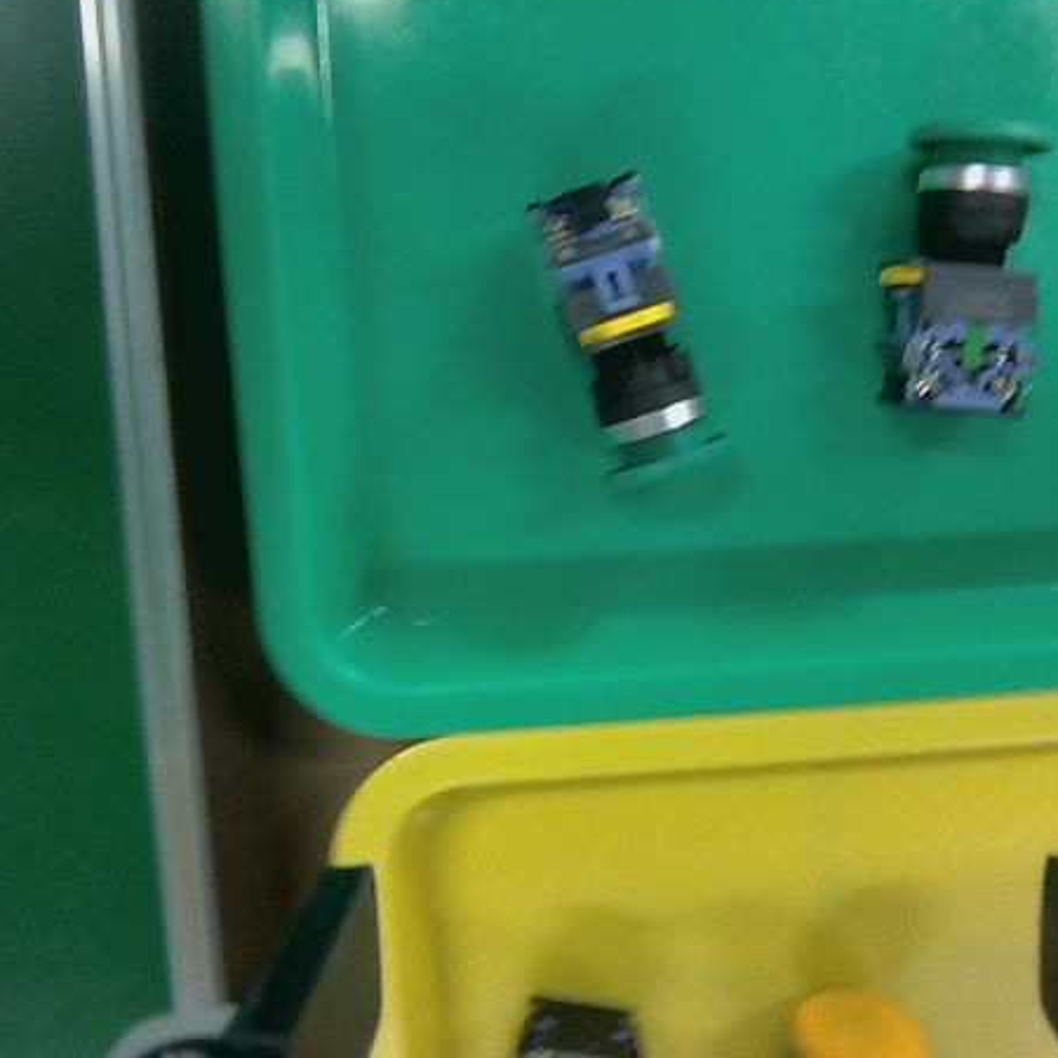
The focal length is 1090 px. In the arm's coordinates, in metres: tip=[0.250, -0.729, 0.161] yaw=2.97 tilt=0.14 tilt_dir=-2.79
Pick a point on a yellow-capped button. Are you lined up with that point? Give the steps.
Yellow-capped button: pixel (845, 1021)
Going straight down, the gripper lands at: (610, 693)
Error right in the image ≈ 0.068 m
Error up in the image ≈ -0.104 m
Image right, in the arm's axes = (cos(yaw), sin(yaw)) = (cos(2.97), sin(2.97)) = (-0.985, 0.171)
Image up, in the arm's axes = (-sin(yaw), cos(yaw)) = (-0.171, -0.985)
Move = error right * image right + error up * image up = 0.068 * (-0.985, 0.171) + (-0.104) * (-0.171, -0.985) = (-0.049, 0.114) m
Target = tip + move = (0.250, -0.729) + (-0.049, 0.114) = (0.201, -0.615) m
Distance to move = sqrt((-0.049)^2 + 0.114^2) = 0.124 m
Lined up (within 0.02 m)? 0.124 >= 0.02, so no
